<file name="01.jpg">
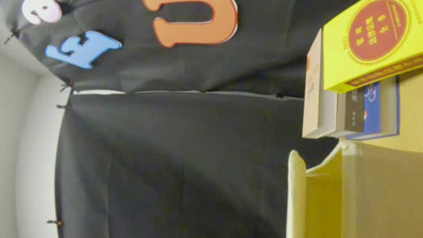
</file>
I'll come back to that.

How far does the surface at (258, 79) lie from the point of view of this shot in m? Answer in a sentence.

Measured from the camera, the surface at (258, 79) is 0.978 m away.

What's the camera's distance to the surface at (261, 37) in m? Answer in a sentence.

The surface at (261, 37) appears at a camera distance of 0.747 m.

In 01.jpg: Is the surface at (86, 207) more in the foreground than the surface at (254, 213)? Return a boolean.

false

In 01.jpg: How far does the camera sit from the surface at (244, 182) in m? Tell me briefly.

The surface at (244, 182) is at a depth of 0.977 m.

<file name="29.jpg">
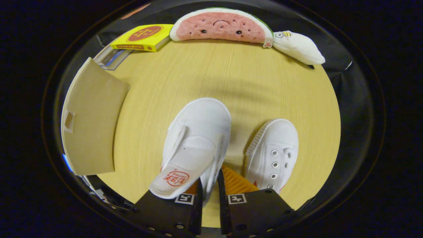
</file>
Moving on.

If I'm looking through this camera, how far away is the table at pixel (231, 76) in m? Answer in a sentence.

Along the camera's viewing axis, the table at pixel (231, 76) is 0.194 m out.

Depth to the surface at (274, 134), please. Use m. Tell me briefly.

The surface at (274, 134) sits 0.133 m from the camera.

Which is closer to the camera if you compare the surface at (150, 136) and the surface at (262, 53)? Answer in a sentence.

Of the surface at (150, 136) and the surface at (262, 53), the camera is closer to the surface at (150, 136).

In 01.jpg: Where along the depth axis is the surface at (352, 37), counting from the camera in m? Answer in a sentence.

The range from the camera to the surface at (352, 37) is 0.359 m.

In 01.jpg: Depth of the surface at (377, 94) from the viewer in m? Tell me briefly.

The depth of the surface at (377, 94) is 0.352 m.

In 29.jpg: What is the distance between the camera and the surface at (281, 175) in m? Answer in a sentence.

The distance between the lens and the surface at (281, 175) is 0.106 m.

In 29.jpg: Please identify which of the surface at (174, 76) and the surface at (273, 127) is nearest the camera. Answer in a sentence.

In the comparison between the surface at (174, 76) and the surface at (273, 127), the closer to the camera is the surface at (273, 127).

